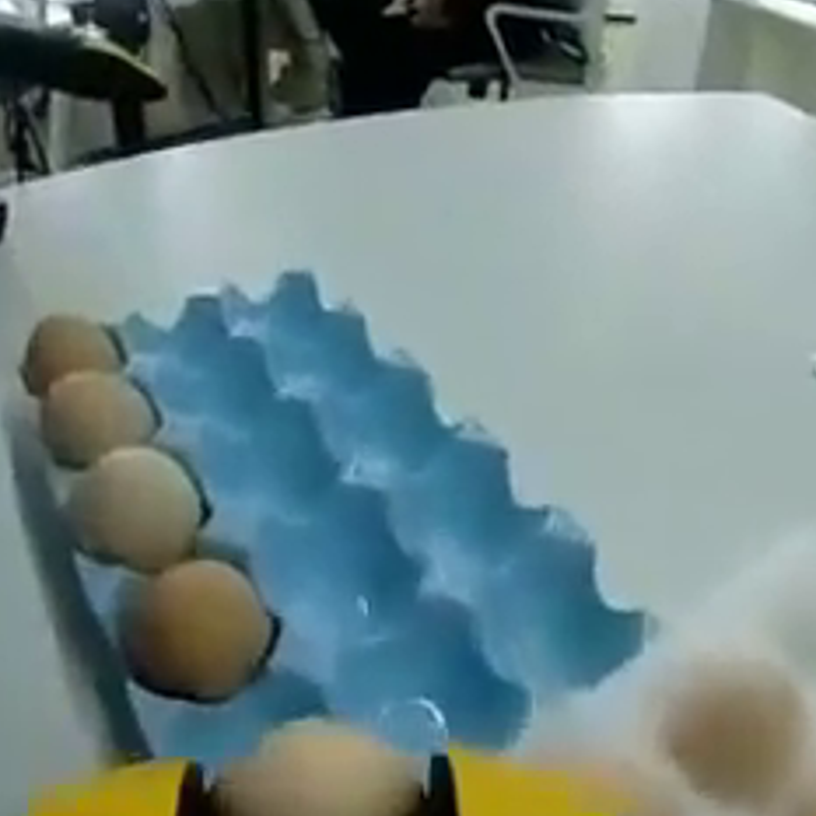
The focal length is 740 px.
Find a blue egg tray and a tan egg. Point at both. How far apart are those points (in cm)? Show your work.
Blue egg tray: at (436, 604), depth ≈ 20.3 cm
Tan egg: at (194, 628), depth ≈ 18.3 cm
Difference across the image ≈ 6.6 cm
Depth difference = 20.3 - 18.3 = 2.0 cm
Straight-line distance = √(difference across the image² + depth difference²) = √(6.6² + 2.0²) = 6.9 cm
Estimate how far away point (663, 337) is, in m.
0.367
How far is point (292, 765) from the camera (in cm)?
10.0
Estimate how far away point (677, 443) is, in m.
0.304
